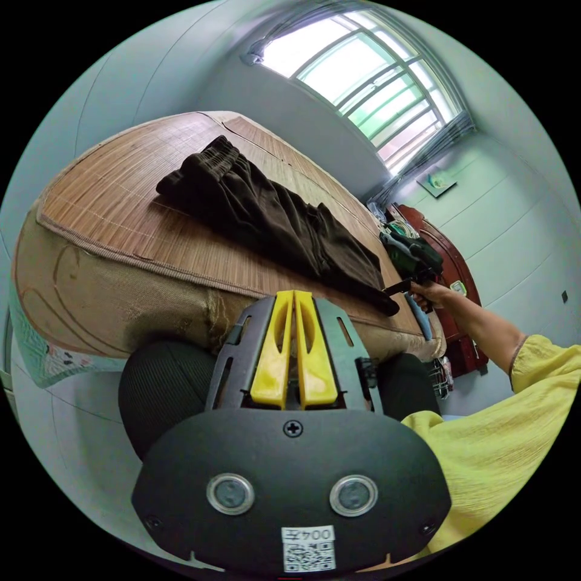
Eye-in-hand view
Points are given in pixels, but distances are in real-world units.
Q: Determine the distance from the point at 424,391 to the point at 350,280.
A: Roughly 43.9 centimeters
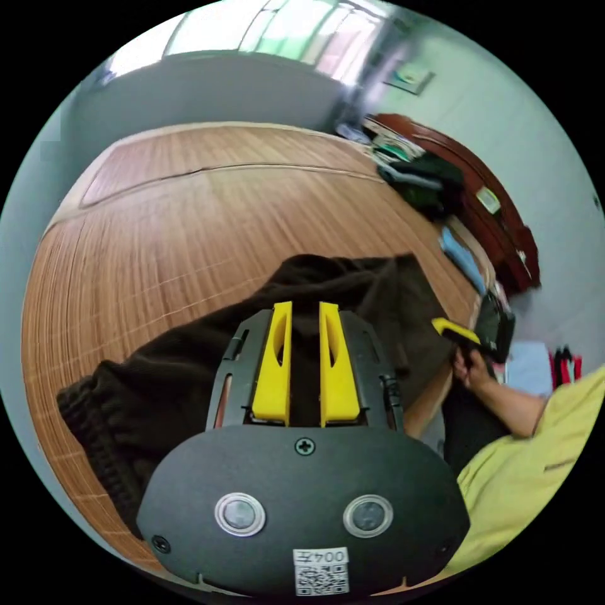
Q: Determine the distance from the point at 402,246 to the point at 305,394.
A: Roughly 53.3 centimeters
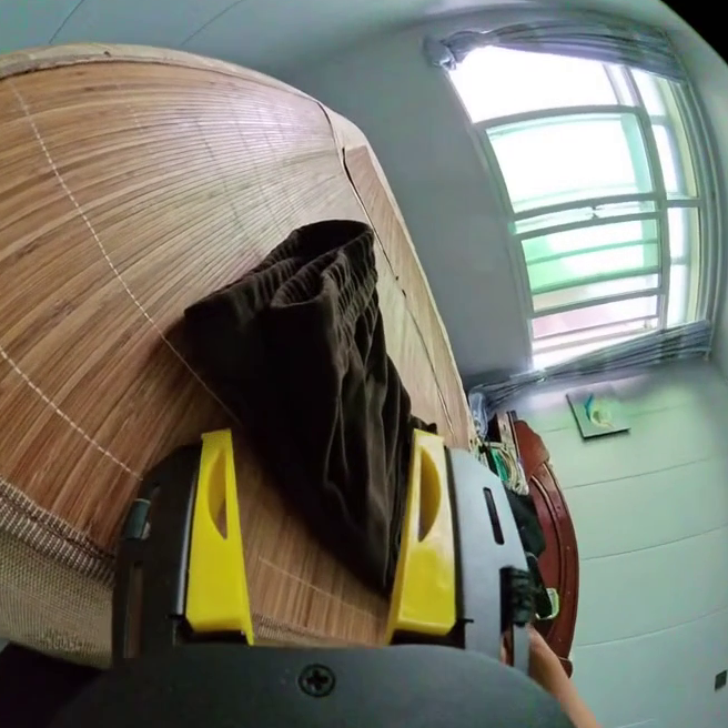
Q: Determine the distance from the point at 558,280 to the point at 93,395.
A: Roughly 303.8 centimeters
